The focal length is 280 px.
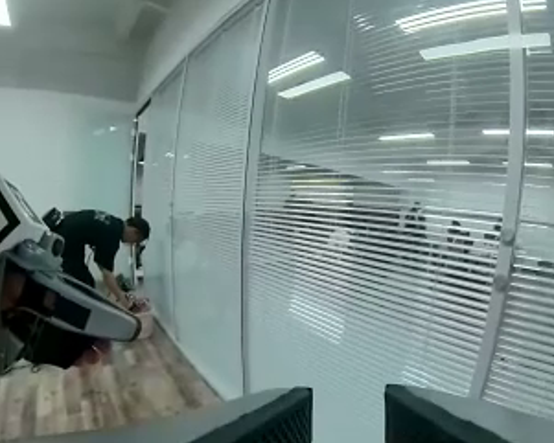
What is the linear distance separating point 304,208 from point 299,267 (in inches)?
9.27

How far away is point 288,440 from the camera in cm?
8.1

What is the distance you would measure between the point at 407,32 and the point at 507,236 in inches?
27.89

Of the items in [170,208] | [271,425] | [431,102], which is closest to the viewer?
[271,425]

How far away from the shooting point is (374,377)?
2.611 ft

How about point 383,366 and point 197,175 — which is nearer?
point 383,366

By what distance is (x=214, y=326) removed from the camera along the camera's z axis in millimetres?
1726

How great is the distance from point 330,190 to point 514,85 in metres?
0.660

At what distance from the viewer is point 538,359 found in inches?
16.56

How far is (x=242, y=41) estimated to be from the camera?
1540 mm

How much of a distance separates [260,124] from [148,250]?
2.252 m

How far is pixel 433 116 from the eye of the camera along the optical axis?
2.237ft

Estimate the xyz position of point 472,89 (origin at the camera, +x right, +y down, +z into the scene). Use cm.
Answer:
(49.7, -37.6, 59.1)

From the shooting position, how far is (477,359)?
0.538 meters

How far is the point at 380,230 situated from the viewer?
0.812 m

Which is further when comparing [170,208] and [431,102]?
[170,208]

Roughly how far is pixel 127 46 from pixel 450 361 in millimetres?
4751

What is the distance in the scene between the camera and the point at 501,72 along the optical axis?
1.727ft

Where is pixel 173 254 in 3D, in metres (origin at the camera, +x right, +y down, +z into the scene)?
(-0.853, 0.260, 2.307)

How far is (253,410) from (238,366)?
1629 millimetres

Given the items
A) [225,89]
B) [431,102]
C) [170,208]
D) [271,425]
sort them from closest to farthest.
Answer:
[271,425] → [431,102] → [225,89] → [170,208]

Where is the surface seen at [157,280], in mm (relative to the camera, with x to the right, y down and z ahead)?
(-1217, 566, 2772)

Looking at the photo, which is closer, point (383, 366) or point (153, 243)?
point (383, 366)
